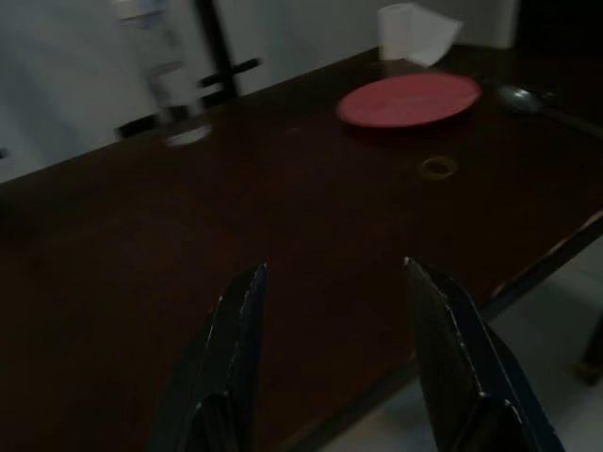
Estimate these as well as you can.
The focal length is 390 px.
range to point (440, 100) - 23.4in.
point (389, 230) camera depth - 14.0in.
camera range to point (446, 156) - 17.8in.
camera depth of point (439, 190) - 15.5in.
point (448, 39) distance from lens - 29.0in.
sensor-to-point (440, 350) distance - 3.3in.
